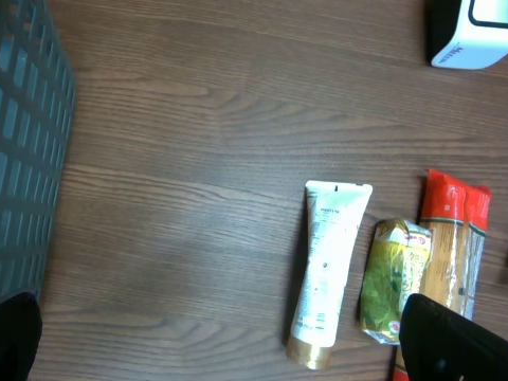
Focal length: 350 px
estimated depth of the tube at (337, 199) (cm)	39.7
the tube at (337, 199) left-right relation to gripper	right
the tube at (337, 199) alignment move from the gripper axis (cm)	right: 14.0, then down: 11.1
